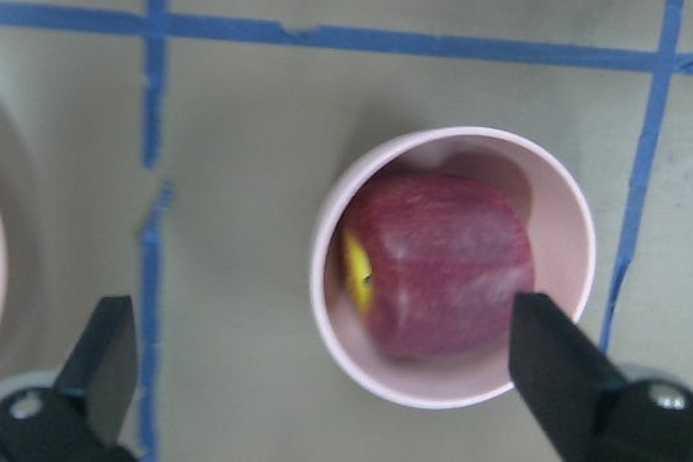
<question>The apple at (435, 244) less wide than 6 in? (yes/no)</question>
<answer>yes</answer>
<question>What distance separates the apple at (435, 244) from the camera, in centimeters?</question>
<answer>24 cm</answer>
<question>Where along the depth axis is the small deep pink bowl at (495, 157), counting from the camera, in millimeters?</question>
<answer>273 mm</answer>
